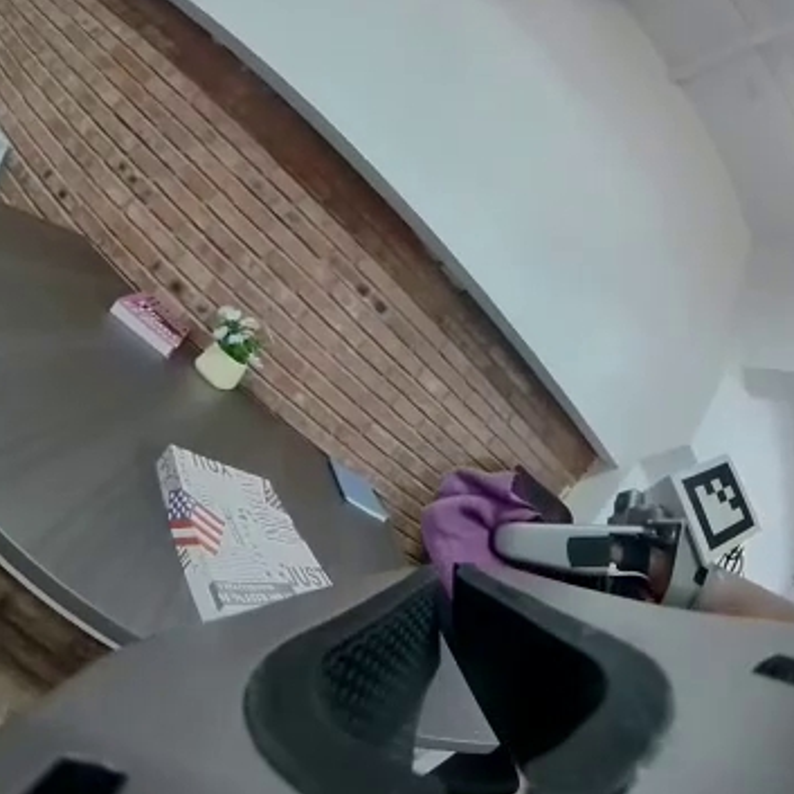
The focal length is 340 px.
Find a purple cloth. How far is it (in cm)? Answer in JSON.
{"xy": [475, 502], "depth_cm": 22.8}
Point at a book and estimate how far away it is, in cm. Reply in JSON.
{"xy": [246, 558], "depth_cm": 30.2}
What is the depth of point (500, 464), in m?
1.238
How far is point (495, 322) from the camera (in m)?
1.052
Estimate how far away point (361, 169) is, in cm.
81.5
